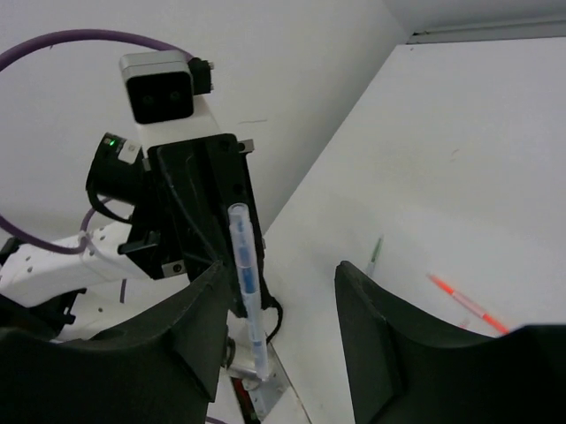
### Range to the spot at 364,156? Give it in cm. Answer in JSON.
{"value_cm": 73.7}

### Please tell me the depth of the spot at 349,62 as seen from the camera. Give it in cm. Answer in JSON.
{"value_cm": 90.2}

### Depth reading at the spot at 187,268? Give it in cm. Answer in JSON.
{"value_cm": 24.8}

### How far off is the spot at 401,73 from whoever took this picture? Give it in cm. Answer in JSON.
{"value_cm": 77.1}

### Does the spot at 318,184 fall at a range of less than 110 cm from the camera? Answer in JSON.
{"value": true}

